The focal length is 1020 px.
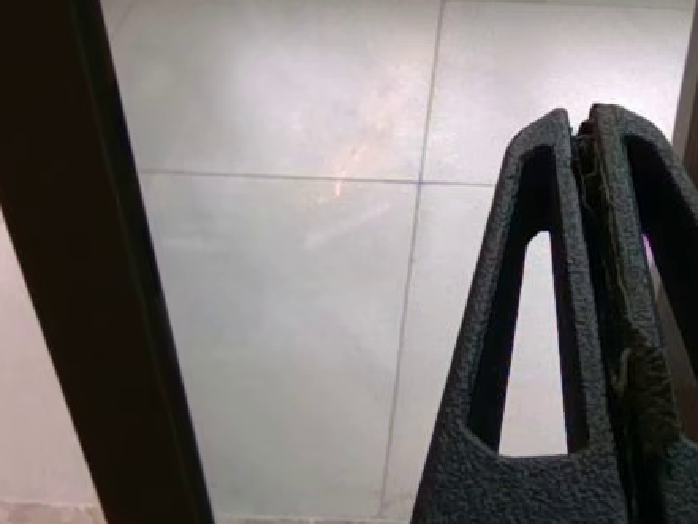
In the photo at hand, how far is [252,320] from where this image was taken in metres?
0.800

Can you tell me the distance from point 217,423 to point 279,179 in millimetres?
279

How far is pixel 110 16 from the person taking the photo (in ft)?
2.045

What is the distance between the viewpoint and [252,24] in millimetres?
614

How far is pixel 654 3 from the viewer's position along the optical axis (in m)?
0.572

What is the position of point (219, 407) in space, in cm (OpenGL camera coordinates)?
(-10.3, -11.6, -87.6)

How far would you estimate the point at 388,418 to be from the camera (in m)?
0.861

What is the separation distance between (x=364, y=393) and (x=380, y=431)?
2.04 inches

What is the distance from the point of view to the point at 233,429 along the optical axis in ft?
2.938

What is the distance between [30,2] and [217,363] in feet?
1.095

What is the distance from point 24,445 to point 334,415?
21.22 inches

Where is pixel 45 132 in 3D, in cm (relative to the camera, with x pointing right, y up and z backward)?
(-18.7, 8.3, -66.6)

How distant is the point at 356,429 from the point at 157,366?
0.175m

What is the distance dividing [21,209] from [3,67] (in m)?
0.110

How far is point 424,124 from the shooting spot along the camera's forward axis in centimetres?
65.1

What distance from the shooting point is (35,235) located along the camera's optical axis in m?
0.725

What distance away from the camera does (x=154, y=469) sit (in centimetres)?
89.4

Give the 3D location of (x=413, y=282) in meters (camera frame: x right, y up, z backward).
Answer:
(0.048, -0.013, -0.750)
